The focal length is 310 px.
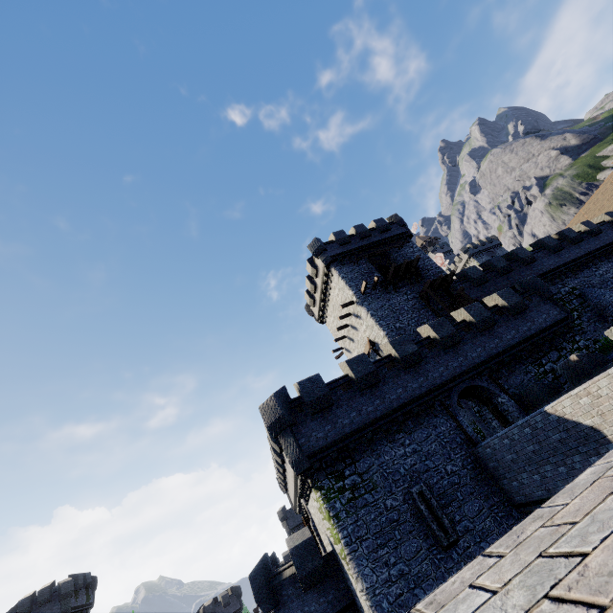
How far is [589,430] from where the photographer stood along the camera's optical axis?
966cm

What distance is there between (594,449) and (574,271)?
2488cm

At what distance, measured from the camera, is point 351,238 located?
32094 millimetres

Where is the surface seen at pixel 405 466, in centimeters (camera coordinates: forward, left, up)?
(1495, -483, -782)

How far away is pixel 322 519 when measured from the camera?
51.5ft

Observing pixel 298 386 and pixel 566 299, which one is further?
pixel 566 299

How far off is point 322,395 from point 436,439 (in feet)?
20.6

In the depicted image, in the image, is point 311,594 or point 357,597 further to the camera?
point 311,594

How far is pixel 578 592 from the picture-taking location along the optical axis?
0.71 metres

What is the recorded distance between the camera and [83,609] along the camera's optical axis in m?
42.8

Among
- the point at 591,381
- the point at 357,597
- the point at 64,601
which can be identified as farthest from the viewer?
the point at 64,601

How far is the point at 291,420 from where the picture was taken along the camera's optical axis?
607 inches

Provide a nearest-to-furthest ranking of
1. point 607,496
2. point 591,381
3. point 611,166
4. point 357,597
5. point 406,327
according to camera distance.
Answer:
point 607,496, point 591,381, point 357,597, point 406,327, point 611,166

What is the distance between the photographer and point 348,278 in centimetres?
2912

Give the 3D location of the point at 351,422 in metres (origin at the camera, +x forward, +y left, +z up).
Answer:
(15.71, -2.28, -5.97)

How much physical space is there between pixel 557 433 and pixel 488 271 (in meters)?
19.2

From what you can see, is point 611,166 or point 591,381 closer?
point 591,381

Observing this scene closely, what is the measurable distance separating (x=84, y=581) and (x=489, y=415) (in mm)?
60359

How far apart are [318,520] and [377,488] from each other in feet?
18.4

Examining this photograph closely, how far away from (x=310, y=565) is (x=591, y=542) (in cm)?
1865

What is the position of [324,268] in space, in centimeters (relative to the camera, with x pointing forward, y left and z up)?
(3098, -179, 382)

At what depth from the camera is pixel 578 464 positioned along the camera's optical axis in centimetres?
1037

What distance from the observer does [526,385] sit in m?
17.8
